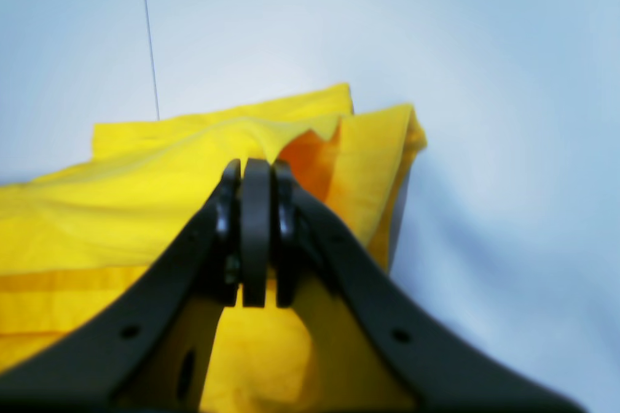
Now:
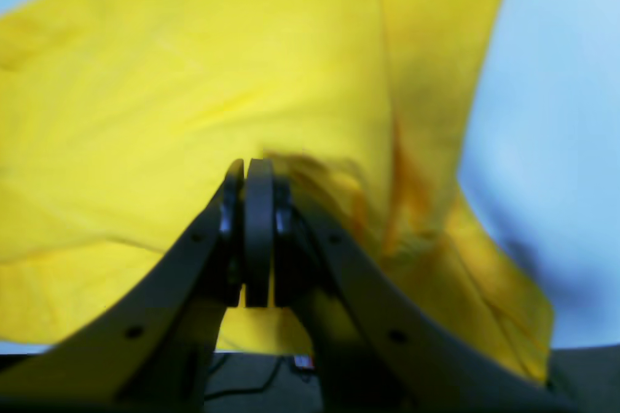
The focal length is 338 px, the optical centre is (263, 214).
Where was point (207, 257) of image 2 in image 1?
on the gripper
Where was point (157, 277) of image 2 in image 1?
on the gripper
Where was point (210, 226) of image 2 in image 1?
on the gripper
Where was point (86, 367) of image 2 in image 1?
on the gripper
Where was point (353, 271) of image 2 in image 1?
on the gripper
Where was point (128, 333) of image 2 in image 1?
on the gripper
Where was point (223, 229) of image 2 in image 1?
on the gripper
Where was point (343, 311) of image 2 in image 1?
on the gripper
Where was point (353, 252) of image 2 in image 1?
on the gripper
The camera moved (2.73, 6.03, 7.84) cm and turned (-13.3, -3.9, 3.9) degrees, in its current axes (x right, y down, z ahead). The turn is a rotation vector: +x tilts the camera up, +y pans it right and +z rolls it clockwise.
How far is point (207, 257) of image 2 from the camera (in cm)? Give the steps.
Same point in image 1: it moves with the camera, so can't triangulate
Depth by eye ≈ 7.7 cm
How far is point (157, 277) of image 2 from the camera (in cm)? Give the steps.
Same point in image 1: it moves with the camera, so can't triangulate
Depth by eye ≈ 7.1 cm
